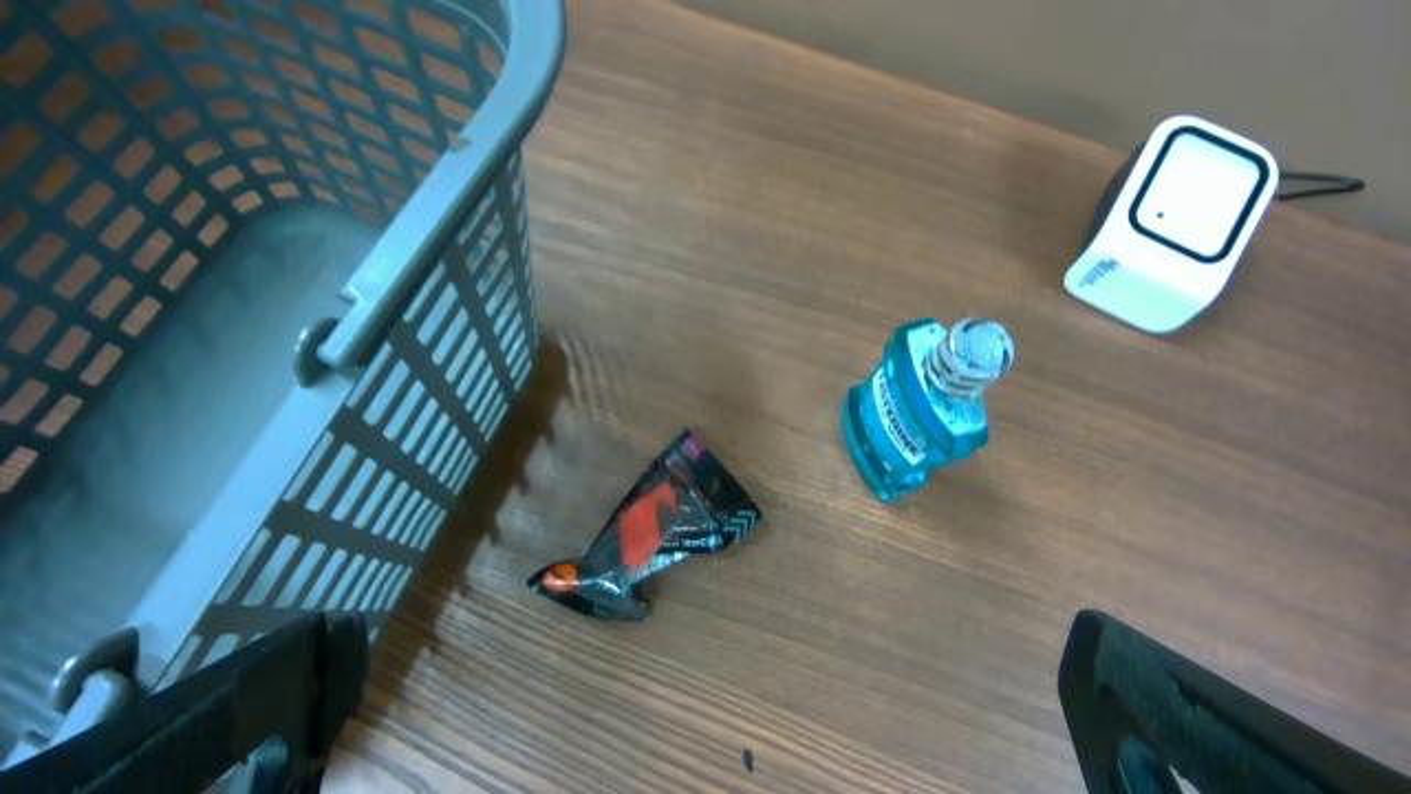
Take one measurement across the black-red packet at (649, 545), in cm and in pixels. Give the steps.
Actual size ≈ 12.5 cm
Edge pixels: (580, 612), (726, 472)
Size in pixels = sqrt((726 - 580)^2 + (612 - 472)^2) = 202 px
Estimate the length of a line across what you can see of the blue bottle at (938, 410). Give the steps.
Actual size ≈ 7.3 cm
Edge pixels: (891, 337), (967, 454)
Size in pixels = sqrt((967 - 891)^2 + (454 - 337)^2) = 140 px
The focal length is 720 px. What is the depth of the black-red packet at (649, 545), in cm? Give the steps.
Distance from the camera = focal length * actual size / size in pixels = 720 * 12.5 / 202 = 44.6 cm
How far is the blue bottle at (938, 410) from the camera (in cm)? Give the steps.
Distance from the camera = focal length * actual size / size in pixels = 720 * 7.3 / 140 = 37.5 cm
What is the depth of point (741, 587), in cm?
45.7
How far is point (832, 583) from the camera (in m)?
0.461
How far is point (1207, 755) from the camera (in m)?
0.068
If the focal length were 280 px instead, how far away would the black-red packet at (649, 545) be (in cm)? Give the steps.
Distance from the camera = focal length * actual size / size in pixels = 280 * 12.5 / 202 = 17.3 cm
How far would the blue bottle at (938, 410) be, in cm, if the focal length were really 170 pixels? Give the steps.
Distance from the camera = focal length * actual size / size in pixels = 170 * 7.3 / 140 = 8.9 cm
